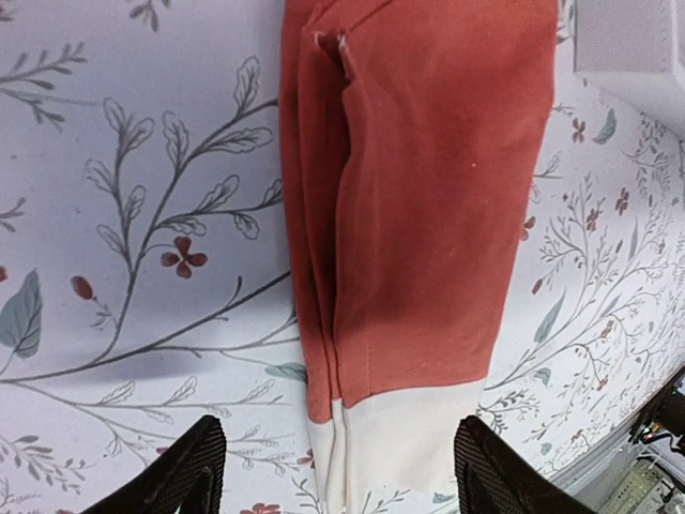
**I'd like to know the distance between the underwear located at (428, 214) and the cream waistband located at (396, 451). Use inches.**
4.2 inches.

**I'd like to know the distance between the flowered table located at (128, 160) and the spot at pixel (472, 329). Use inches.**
4.9 inches.

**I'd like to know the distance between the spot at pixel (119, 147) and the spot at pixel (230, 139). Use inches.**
1.2 inches.

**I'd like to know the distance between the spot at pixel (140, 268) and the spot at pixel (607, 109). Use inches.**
8.3 inches.

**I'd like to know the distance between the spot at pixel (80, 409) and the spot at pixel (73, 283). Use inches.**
1.9 inches.

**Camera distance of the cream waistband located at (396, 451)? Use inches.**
5.6 inches.

